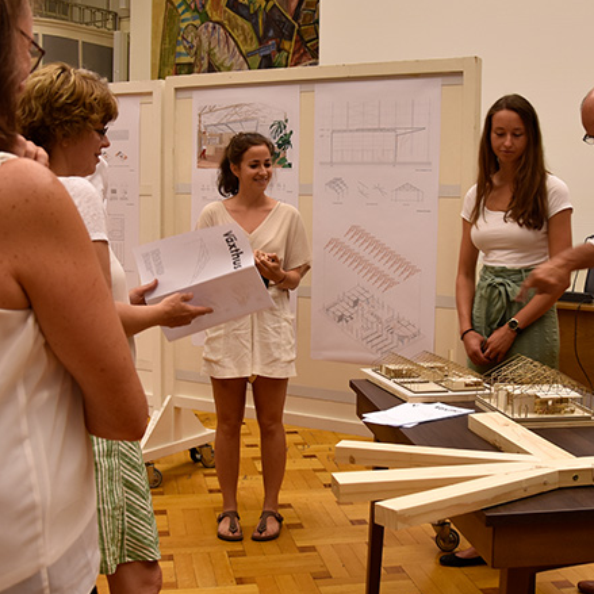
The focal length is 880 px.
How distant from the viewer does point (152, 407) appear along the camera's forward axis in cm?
507

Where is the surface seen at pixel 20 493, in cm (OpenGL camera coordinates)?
(-32, -23, -103)

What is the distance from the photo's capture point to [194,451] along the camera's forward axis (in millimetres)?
4794

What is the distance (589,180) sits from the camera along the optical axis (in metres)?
7.44

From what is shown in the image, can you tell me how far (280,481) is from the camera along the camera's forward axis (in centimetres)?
380

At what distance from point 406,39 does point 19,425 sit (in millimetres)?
7711

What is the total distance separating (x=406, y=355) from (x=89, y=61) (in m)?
8.17

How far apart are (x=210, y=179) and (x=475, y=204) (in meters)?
2.14

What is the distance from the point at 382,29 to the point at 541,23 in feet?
5.11

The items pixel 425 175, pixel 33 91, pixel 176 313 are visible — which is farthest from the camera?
pixel 425 175

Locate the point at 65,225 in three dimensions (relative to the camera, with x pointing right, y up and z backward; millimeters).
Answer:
(-264, 82, -1014)

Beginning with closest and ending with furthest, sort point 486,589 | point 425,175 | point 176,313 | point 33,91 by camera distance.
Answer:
1. point 33,91
2. point 176,313
3. point 486,589
4. point 425,175

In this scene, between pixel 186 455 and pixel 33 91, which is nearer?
pixel 33 91

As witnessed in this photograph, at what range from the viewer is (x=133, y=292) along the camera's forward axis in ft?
8.73

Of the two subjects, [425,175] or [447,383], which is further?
[425,175]

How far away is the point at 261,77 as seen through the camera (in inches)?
199

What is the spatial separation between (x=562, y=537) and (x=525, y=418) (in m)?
0.64

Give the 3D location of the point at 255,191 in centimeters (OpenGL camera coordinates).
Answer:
(-18, 45, -375)

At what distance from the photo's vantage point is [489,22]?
774 cm

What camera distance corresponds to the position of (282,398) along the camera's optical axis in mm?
3720

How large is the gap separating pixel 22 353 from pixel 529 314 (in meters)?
2.58

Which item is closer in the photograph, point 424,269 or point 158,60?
point 424,269

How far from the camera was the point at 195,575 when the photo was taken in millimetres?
3286
